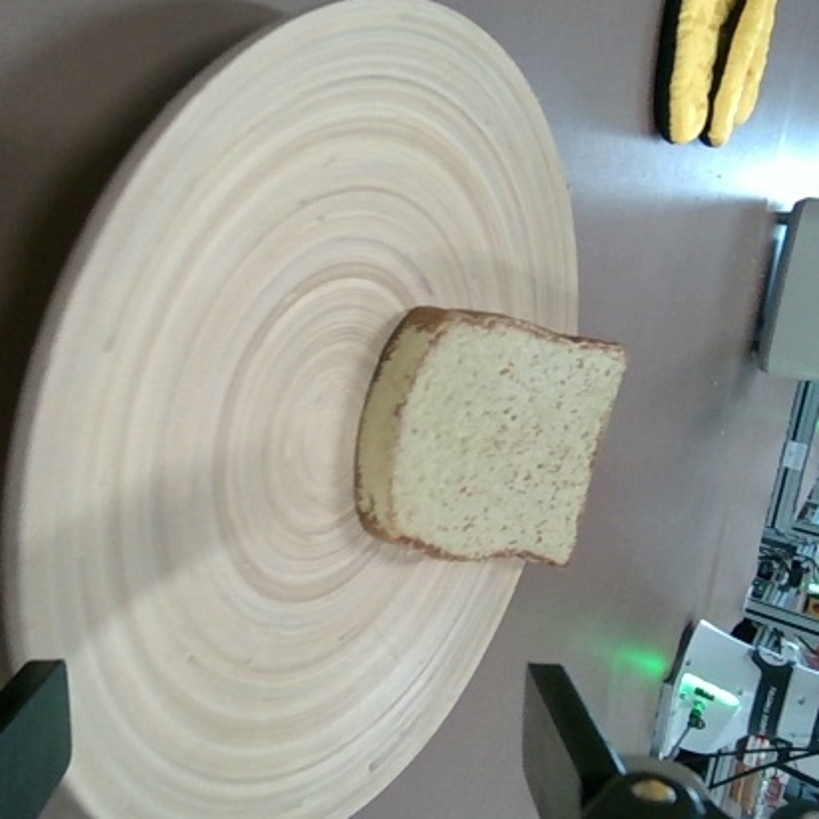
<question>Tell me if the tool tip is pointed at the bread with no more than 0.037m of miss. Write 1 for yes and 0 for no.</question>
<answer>0</answer>
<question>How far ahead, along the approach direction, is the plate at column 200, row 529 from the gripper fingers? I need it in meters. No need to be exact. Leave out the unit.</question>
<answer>0.08</answer>
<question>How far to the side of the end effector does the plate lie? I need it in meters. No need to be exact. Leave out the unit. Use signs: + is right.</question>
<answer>-0.04</answer>
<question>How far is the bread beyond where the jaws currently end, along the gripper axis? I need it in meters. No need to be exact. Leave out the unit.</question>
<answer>0.18</answer>
